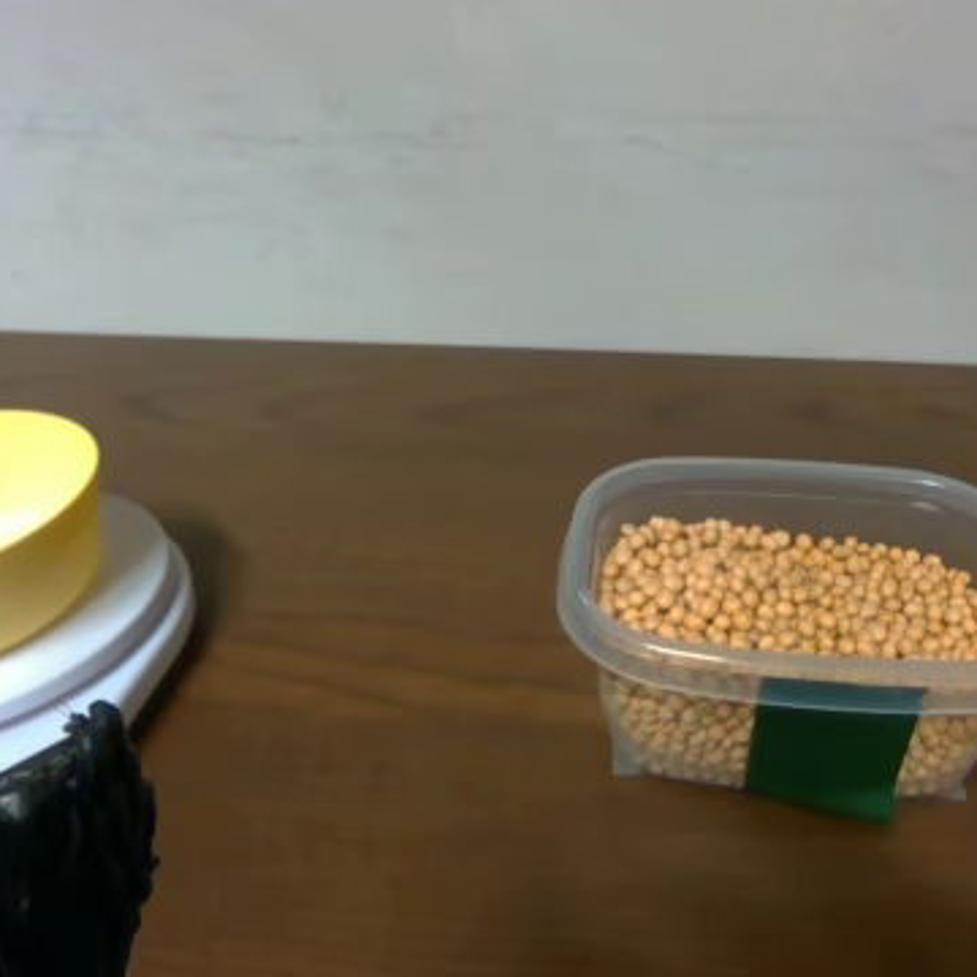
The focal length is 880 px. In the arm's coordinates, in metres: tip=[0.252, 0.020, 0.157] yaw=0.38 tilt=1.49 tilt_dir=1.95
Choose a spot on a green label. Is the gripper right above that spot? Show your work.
Green label: at (839, 753)
Going straight down, the gripper lands: below the picture
Gap right in the picture ~ 0.081 m
Gap up in the picture ~ 0.131 m
Picture right, in the arm's axes = (cos(yaw), sin(yaw)) = (cos(0.38), sin(0.38)) = (0.929, 0.371)
Picture up, in the arm's axes = (-sin(yaw), cos(yaw)) = (-0.371, 0.929)
Move = gap right * picture right + gap up * picture up = 0.081 * (0.929, 0.371) + 0.131 * (-0.371, 0.929) = (0.027, 0.152) m
Target = tip + move = (0.252, 0.020) + (0.027, 0.152) = (0.279, 0.172) m
Distance to move = sqrt(0.027**2 + 0.152**2) = 0.154 m
Lined up (within 0.02 m)? 0.154 >= 0.02, so no
